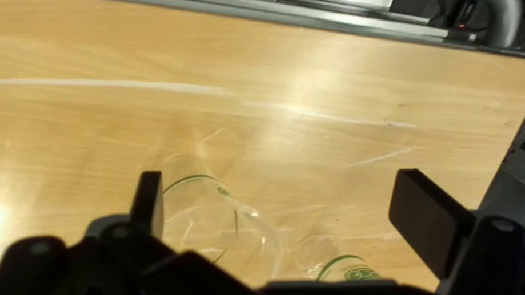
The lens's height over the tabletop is 30.5 cm.
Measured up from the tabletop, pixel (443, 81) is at 0.0 cm.
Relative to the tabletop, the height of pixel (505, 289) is 26.0 cm.
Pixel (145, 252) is 22.4 cm above the tabletop.
